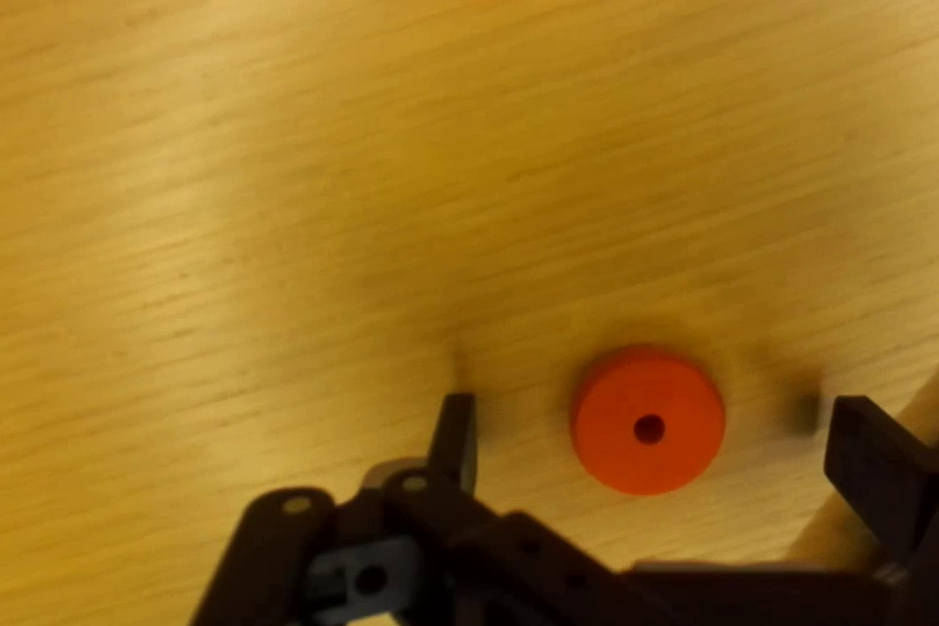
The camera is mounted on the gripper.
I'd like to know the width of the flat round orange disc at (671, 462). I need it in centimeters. 3.6 cm.
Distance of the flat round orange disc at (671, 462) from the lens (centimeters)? 15.7 cm.
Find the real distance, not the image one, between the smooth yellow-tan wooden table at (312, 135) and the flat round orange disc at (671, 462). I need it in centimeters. 11.0 cm.
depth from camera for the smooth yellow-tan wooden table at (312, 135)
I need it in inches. 5.6 in.
